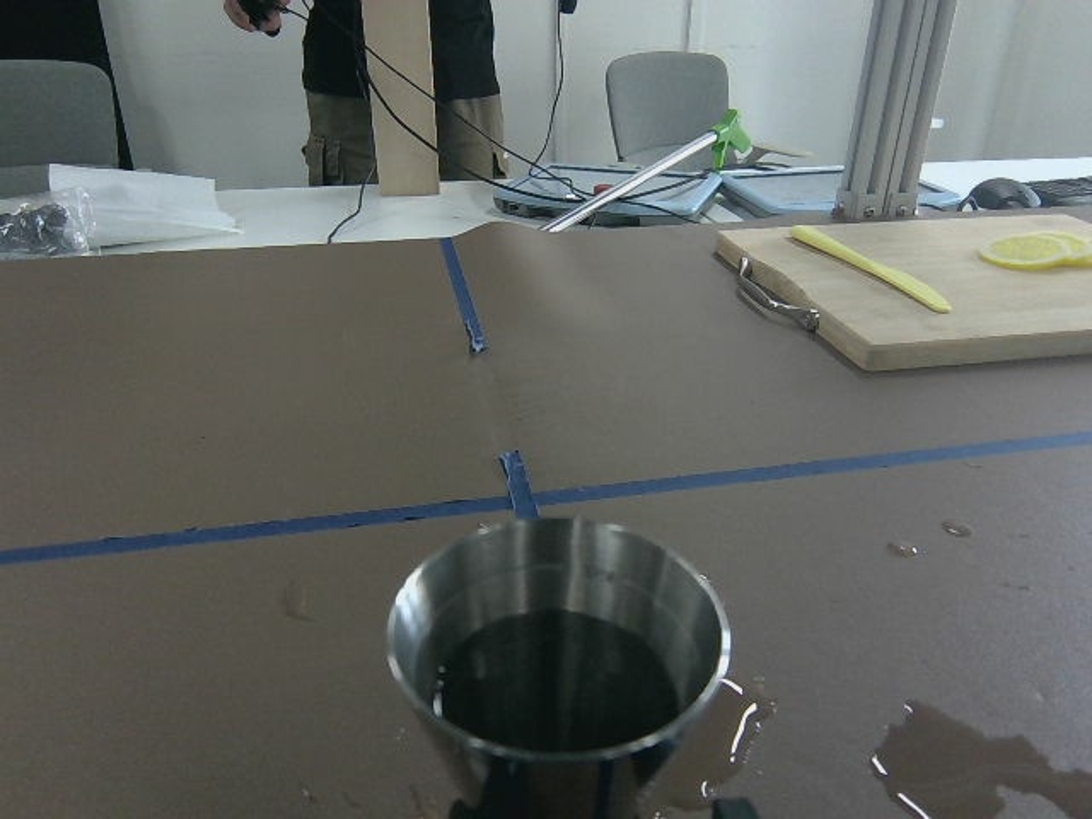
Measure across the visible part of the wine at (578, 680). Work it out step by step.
True size ~ 3.8 cm
Edge pixels: (437, 680), (669, 680)
Apparent size = 669 - 437 = 232 px
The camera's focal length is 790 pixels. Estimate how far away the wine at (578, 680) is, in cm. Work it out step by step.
Depth = focal length * true size / apparent size = 790 * 3.8 / 232 = 12.9 cm
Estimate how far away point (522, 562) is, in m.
0.135
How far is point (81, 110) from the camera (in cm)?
193.6
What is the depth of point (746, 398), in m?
0.424
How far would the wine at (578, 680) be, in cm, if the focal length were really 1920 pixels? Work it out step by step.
Depth = focal length * true size / apparent size = 1920 * 3.8 / 232 = 31.4 cm
